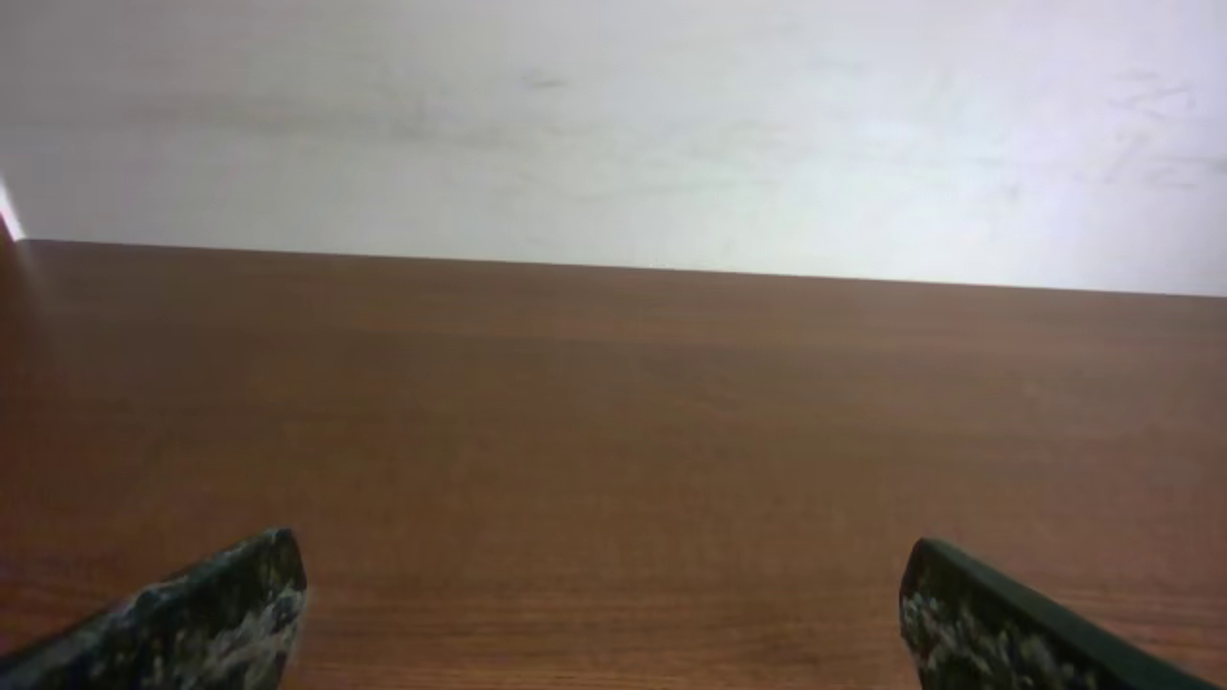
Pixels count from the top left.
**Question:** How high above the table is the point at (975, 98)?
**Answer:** 18.0 centimetres.

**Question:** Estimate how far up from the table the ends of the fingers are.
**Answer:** 17.4 centimetres.

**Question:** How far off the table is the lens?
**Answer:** 25.2 centimetres.

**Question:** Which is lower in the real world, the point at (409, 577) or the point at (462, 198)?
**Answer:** The point at (409, 577).

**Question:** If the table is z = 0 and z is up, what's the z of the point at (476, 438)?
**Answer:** 0.0 centimetres.

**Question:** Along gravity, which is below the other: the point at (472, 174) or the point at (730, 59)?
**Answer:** The point at (472, 174).

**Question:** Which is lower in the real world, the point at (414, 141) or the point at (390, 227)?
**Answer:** The point at (390, 227).

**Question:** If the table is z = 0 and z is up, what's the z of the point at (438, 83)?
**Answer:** 16.5 centimetres.

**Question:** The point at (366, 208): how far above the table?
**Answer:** 4.8 centimetres.

